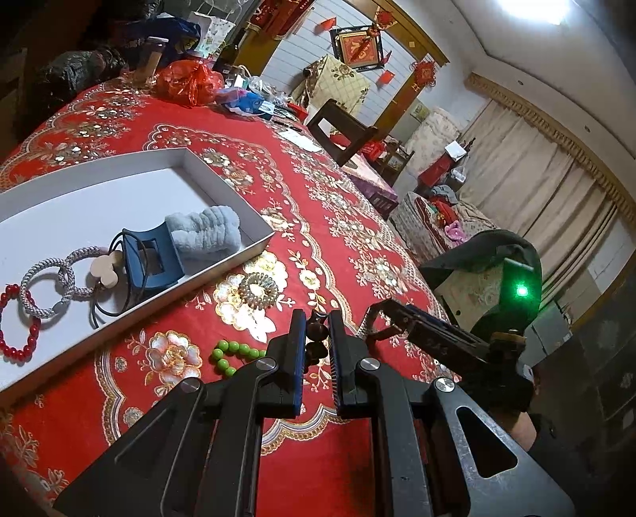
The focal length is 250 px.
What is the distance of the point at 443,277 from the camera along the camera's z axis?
1178 millimetres

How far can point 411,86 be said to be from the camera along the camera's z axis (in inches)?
107.94

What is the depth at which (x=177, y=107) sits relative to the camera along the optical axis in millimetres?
483

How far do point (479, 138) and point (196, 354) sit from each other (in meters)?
4.16

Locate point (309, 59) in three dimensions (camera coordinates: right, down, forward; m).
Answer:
(-0.058, -2.327, 2.139)

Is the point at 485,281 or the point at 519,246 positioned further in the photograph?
the point at 485,281

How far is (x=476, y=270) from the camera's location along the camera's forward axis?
1.02 m

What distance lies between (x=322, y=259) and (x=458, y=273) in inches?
41.62

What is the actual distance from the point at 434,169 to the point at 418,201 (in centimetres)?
87.7

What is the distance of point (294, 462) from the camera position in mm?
147

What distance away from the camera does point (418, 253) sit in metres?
2.64

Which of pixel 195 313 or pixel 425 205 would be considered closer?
pixel 195 313

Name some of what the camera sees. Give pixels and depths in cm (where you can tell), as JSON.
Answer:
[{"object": "green bead bracelet", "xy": [230, 349]}, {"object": "white box", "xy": [209, 183], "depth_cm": 30.8}, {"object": "gold spiral hair tie", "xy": [257, 288]}]

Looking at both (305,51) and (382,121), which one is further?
(382,121)

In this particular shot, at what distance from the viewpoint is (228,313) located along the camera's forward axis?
0.714ft

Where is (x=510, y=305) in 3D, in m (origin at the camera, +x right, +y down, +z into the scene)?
(0.153, 0.035, 0.143)

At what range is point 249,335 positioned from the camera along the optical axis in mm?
214

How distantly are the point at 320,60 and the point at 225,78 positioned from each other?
2117 millimetres
